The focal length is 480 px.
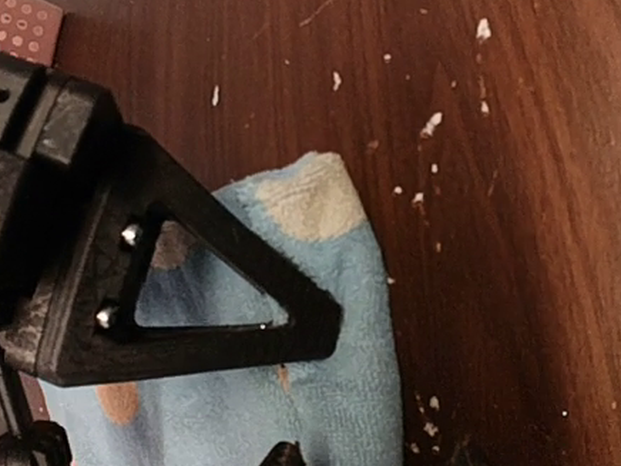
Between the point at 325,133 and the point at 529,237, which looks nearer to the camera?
the point at 529,237

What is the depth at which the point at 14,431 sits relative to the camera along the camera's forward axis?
0.11 meters

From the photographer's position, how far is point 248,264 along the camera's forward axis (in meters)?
0.12

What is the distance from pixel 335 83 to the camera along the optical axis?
6.25 inches

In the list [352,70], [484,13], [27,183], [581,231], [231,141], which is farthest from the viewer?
[231,141]

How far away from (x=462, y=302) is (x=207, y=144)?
0.413 feet

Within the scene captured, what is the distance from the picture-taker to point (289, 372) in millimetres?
141

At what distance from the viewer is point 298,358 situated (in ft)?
0.41

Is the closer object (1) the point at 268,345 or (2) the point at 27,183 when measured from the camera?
(2) the point at 27,183

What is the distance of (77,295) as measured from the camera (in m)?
0.10

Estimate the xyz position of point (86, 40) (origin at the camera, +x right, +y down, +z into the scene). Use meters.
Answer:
(-0.167, -0.137, 0.307)

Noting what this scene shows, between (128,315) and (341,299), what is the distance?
0.193 feet

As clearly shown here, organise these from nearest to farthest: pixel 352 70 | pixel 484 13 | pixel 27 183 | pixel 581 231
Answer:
pixel 27 183, pixel 581 231, pixel 484 13, pixel 352 70

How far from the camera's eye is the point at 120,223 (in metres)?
0.11

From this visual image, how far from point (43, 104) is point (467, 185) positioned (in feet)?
0.35

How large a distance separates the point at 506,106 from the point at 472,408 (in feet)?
0.28

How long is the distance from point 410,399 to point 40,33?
1.272 feet

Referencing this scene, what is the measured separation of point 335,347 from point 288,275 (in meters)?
0.03

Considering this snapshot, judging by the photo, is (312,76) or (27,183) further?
(312,76)

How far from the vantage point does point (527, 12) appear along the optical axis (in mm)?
118

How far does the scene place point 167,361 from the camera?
0.365ft

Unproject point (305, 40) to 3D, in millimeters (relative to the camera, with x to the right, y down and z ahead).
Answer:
(-3, -72, 170)

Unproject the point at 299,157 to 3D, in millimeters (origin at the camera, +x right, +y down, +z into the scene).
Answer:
(-4, -26, 165)
